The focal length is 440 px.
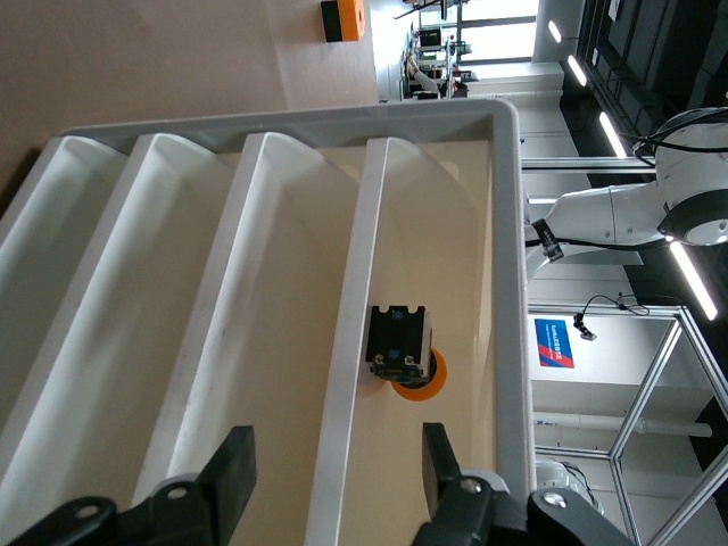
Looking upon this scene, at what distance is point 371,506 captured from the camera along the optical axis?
0.214m

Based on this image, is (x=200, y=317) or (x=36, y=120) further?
(x=36, y=120)

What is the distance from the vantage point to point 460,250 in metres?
0.291

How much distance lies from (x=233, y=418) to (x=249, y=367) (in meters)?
0.025

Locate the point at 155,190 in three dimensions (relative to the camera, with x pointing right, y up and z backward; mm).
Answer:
(-125, 51, -258)

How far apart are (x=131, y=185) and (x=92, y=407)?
11.7 centimetres

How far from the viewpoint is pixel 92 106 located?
31.7 centimetres

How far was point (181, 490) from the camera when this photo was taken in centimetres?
11.3

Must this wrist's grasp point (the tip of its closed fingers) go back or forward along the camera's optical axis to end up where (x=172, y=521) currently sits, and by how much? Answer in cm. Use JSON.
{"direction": "back", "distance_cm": 6.5}

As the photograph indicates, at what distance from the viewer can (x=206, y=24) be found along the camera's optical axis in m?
0.457

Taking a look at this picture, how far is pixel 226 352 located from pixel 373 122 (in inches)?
5.55

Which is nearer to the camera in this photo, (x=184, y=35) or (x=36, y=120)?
(x=36, y=120)

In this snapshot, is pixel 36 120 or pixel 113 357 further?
pixel 36 120

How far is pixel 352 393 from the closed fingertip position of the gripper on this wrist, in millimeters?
20

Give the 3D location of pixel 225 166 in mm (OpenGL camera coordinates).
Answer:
(-88, 69, -274)

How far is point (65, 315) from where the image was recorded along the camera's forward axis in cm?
20.6

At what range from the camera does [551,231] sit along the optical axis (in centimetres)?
78.9

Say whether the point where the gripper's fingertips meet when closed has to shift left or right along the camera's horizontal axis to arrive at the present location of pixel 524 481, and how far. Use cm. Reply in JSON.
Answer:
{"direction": "right", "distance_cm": 6.2}

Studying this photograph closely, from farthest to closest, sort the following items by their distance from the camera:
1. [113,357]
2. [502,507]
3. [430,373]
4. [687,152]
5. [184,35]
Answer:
[687,152]
[184,35]
[430,373]
[113,357]
[502,507]

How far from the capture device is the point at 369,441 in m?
0.222

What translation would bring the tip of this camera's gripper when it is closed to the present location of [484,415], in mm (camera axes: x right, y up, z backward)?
(57, 7, -13)

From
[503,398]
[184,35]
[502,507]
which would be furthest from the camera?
[184,35]

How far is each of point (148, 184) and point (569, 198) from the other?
0.730 m

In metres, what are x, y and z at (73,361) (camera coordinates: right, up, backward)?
(-0.138, -0.039, -0.205)

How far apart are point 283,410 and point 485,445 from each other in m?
0.109

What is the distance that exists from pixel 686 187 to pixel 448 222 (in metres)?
0.573

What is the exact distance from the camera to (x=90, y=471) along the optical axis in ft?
0.685
